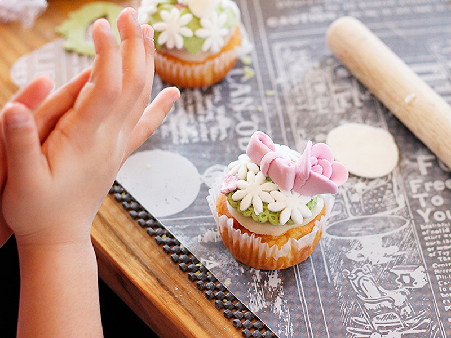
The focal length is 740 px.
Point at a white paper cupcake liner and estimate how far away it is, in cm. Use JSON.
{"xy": [255, 243], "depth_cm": 39.3}
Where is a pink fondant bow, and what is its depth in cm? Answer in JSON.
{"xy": [299, 172], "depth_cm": 37.3}
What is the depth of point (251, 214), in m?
0.383
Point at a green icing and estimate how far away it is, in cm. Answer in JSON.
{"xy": [265, 211], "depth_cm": 38.1}
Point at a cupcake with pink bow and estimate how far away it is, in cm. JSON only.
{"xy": [275, 202], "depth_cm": 37.8}
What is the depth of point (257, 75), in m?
0.514
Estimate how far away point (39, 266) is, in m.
0.340
